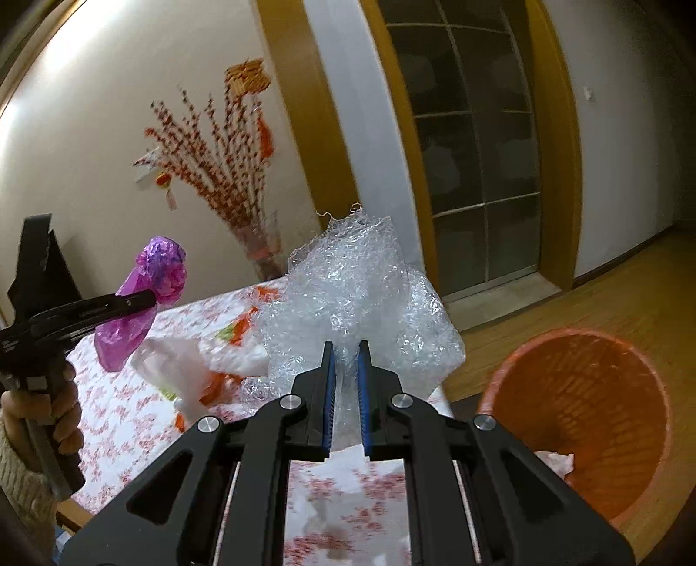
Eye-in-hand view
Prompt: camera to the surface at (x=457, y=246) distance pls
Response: 1.404 metres or so.

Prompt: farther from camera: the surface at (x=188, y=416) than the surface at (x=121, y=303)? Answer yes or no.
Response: Yes

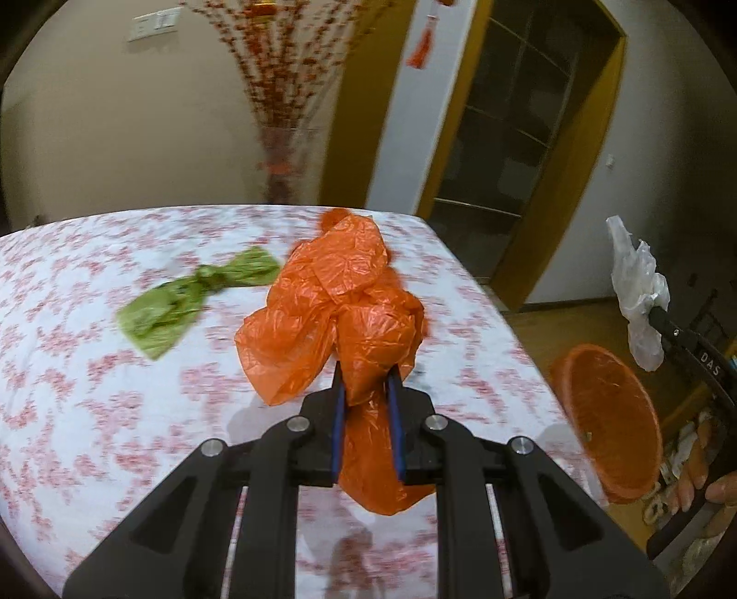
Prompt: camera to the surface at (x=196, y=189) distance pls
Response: 0.723 metres or so.

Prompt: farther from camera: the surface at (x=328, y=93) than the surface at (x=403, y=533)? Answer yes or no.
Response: Yes

